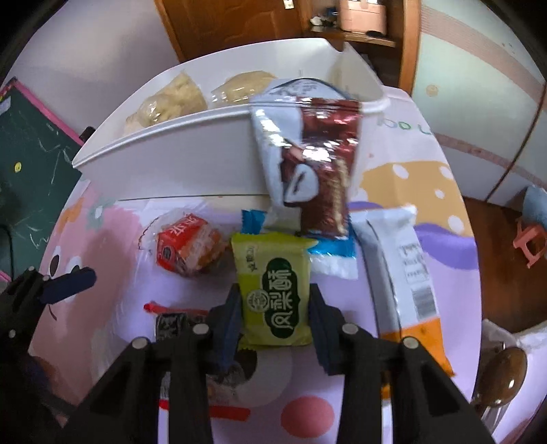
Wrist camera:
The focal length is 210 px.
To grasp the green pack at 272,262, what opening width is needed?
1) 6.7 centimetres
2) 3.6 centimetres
2)
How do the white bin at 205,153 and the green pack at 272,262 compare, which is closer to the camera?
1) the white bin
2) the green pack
2)
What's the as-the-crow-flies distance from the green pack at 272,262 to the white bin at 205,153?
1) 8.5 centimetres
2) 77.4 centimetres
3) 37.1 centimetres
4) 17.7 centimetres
1)
